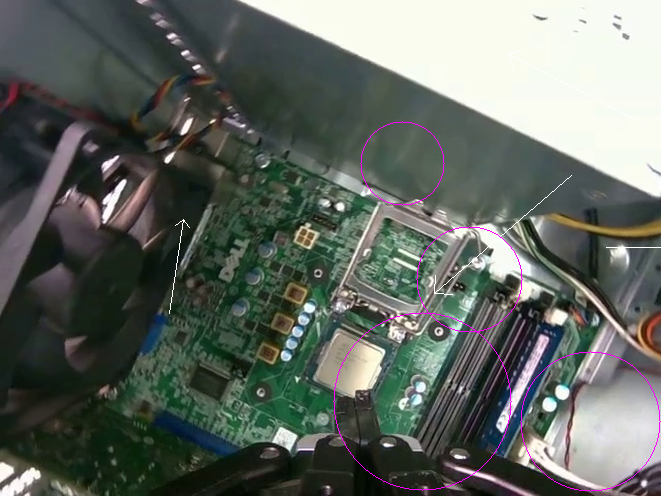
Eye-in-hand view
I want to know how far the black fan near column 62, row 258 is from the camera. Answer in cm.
11.8 centimeters.
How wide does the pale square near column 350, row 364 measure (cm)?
3.4 centimeters.
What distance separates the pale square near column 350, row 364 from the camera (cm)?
22.6 centimeters.
